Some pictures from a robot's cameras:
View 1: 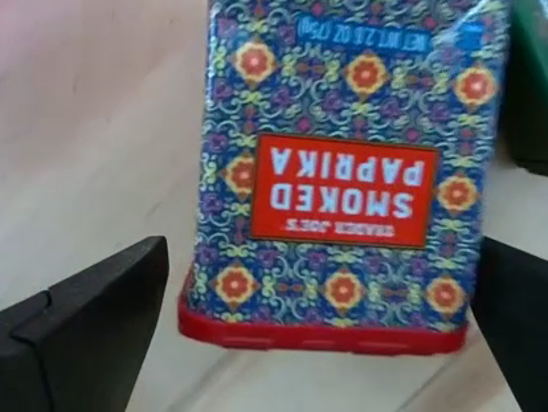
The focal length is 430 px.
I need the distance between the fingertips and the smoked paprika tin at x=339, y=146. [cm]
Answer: about 3.7 cm
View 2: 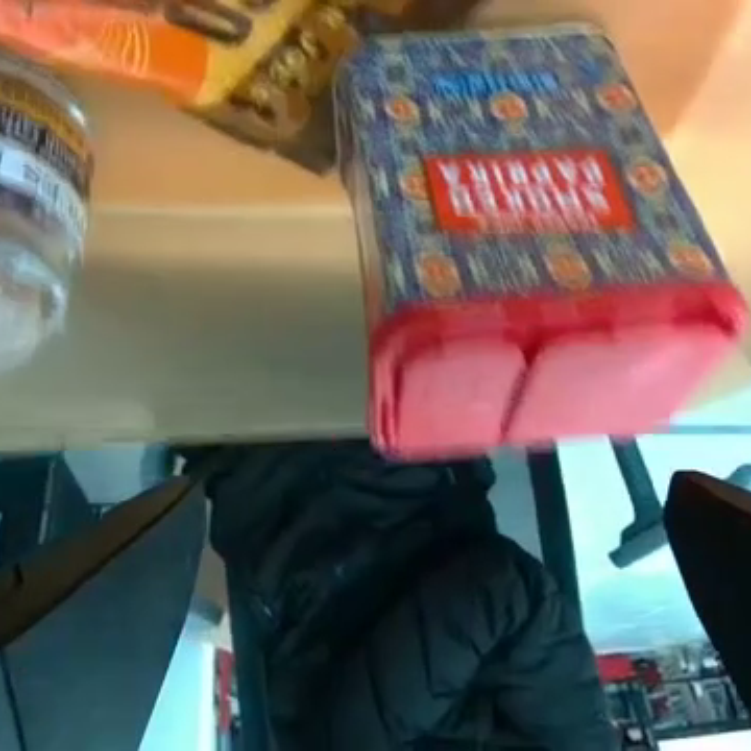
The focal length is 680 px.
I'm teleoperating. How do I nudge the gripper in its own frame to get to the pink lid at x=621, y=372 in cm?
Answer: right 3.4 cm; up 1.5 cm; forward 1.8 cm
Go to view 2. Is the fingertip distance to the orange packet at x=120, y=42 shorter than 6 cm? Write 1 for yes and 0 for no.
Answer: 0
